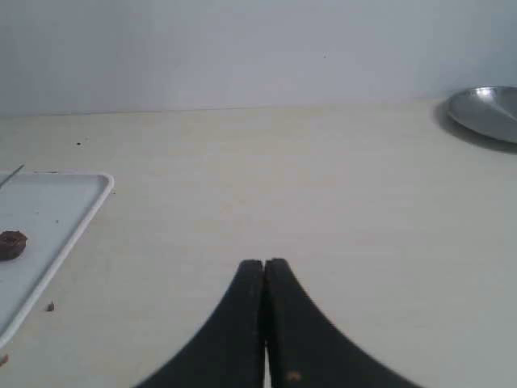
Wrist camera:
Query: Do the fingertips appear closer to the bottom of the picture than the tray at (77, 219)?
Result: yes
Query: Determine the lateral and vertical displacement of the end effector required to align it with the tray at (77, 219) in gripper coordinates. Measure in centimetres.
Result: left 19.7 and down 12.4
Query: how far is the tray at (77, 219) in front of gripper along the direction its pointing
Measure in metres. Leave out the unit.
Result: 0.301
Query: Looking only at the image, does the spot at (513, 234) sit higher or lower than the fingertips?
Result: higher
